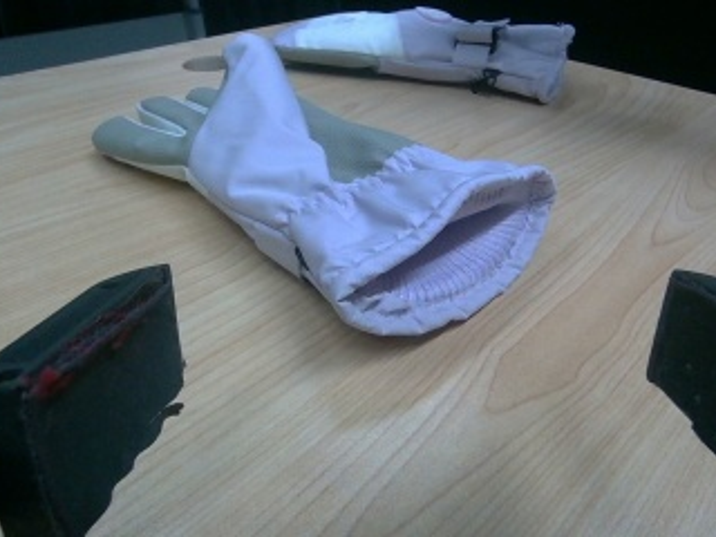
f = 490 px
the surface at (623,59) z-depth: 47.9 cm
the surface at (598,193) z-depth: 25.2 cm
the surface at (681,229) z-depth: 22.4 cm
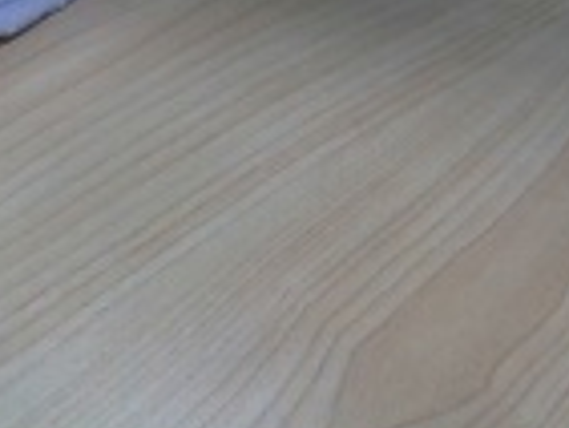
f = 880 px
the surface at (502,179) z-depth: 22.2 cm
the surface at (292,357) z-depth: 17.0 cm
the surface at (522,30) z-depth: 28.5 cm
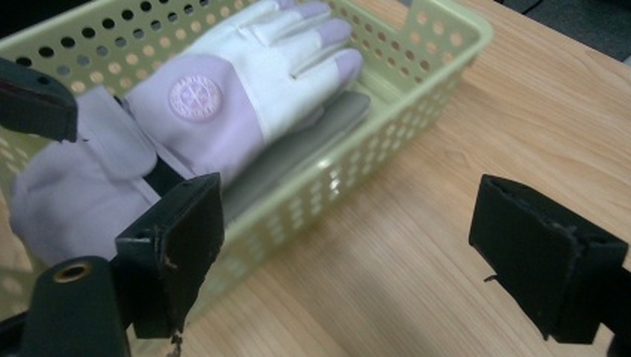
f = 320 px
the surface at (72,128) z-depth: 11.3 cm
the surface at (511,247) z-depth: 7.7 cm
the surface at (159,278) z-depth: 6.3 cm
